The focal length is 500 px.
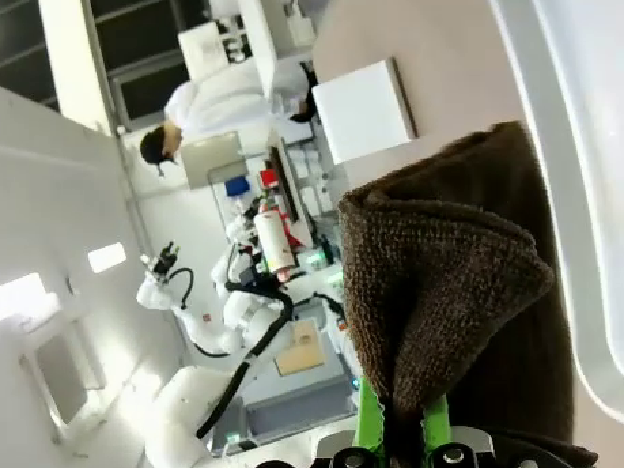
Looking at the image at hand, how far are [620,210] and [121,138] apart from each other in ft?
20.809

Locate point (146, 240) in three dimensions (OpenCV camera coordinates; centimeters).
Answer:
(-202.1, 6.1, 583.0)

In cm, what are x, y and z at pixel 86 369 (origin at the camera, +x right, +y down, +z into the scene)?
(-156.1, 92.1, 310.1)

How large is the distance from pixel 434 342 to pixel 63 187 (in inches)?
167.89

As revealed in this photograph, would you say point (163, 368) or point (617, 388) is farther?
point (163, 368)

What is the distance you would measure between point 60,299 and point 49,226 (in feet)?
1.915

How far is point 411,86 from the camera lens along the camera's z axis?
0.557 m

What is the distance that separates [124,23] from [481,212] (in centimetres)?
662.7

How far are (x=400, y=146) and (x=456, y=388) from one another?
55.3 cm

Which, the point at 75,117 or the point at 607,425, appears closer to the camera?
the point at 607,425

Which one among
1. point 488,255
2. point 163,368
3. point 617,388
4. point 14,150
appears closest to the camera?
point 488,255

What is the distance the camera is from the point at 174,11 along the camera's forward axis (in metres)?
5.852

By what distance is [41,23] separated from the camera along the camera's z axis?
5.000m

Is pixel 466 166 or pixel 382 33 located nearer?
pixel 466 166

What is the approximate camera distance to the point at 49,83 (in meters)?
5.175

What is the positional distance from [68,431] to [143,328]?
2.071 m

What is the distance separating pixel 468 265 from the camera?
121 mm

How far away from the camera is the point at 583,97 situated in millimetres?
275

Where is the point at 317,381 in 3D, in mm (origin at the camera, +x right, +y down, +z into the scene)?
(72, 1845, 6036)

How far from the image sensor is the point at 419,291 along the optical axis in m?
0.126

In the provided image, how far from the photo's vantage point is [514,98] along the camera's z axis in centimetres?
35.6

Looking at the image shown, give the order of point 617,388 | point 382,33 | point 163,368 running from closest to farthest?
1. point 617,388
2. point 382,33
3. point 163,368

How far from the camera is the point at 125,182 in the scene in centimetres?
577.8
